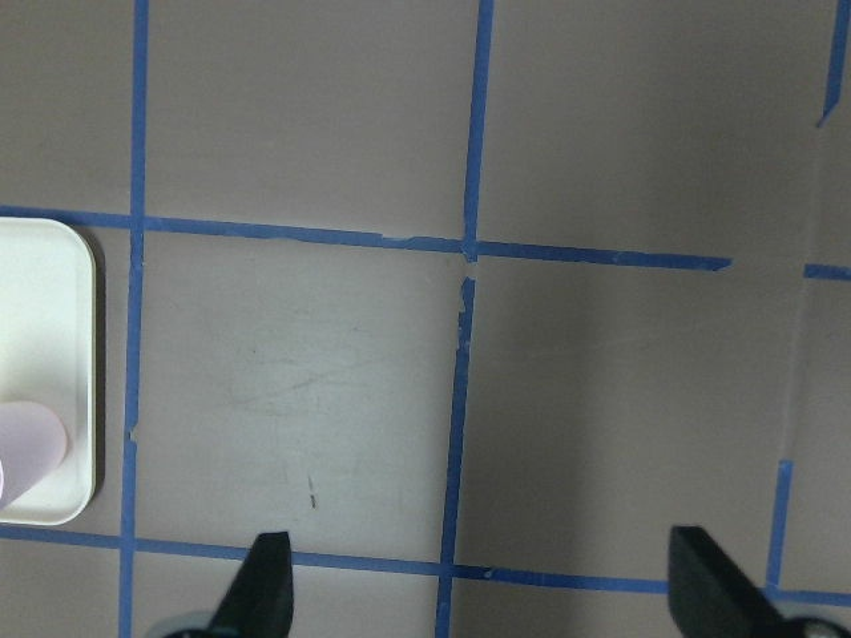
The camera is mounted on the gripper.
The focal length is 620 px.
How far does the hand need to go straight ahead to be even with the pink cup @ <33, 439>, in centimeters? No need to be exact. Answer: 25
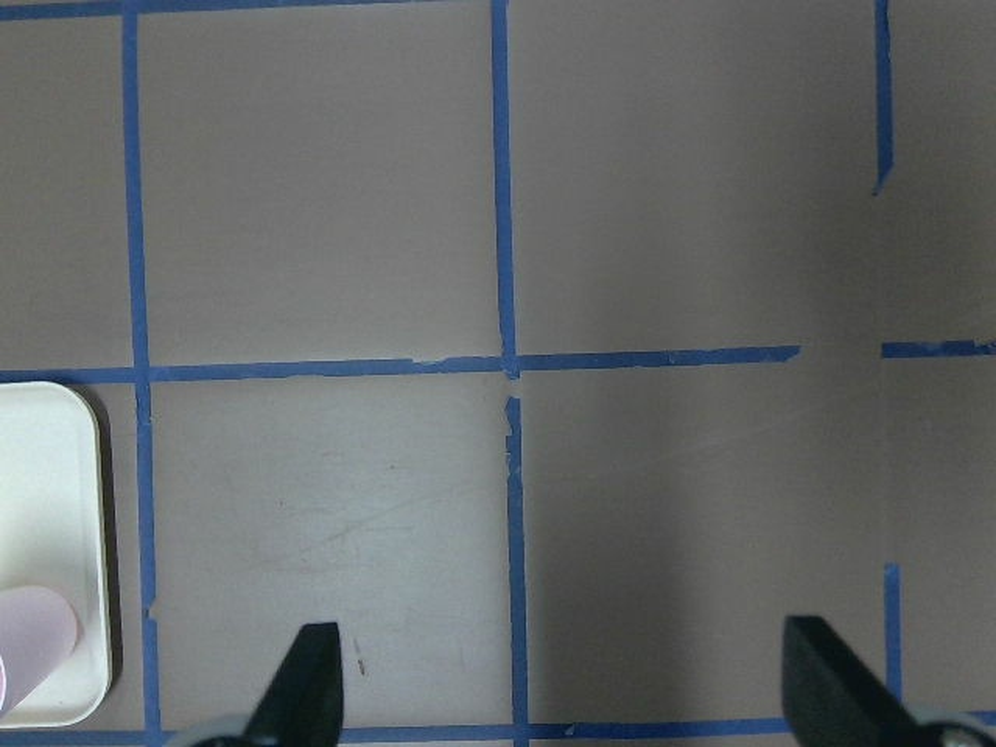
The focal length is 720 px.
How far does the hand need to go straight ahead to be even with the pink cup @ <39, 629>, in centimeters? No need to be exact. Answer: 26
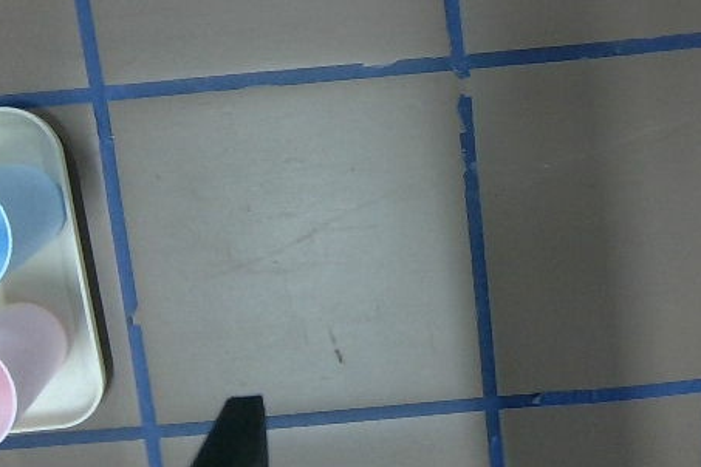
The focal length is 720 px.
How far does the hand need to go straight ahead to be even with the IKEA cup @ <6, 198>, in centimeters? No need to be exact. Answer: 25
